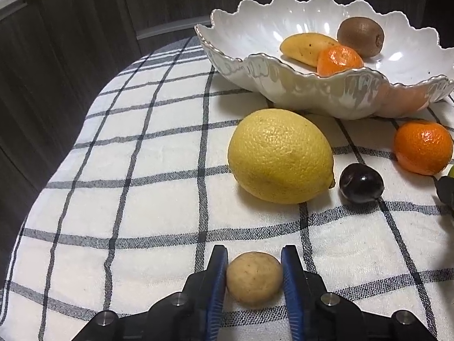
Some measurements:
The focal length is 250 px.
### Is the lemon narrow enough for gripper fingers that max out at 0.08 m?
Yes.

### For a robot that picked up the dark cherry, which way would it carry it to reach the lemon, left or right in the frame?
left

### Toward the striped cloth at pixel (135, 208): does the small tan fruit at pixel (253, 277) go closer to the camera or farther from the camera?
farther

